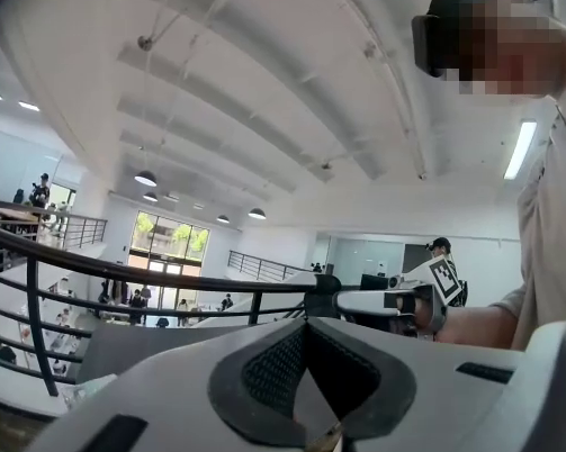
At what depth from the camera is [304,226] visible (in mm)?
5273

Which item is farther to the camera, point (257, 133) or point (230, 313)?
point (257, 133)

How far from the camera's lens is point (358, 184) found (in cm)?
422.2

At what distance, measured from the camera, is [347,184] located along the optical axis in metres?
4.472

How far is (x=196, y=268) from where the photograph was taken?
23.706 ft

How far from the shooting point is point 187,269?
7005 millimetres

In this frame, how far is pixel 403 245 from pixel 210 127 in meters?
5.944

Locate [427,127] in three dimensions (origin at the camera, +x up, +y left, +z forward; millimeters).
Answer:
(1596, -2183, 1894)

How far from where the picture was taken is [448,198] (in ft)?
8.189

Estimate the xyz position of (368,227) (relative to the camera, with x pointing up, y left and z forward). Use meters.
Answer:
(-0.028, -2.050, 3.760)

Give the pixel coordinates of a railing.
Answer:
(118,274)

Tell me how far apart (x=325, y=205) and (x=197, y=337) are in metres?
4.623

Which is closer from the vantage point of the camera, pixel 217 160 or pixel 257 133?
pixel 257 133

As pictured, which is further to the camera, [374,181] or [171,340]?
[374,181]

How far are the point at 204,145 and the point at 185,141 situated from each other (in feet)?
1.967

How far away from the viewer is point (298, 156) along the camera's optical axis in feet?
13.634

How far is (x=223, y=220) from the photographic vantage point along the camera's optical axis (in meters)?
7.577

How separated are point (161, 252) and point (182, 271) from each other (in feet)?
4.009
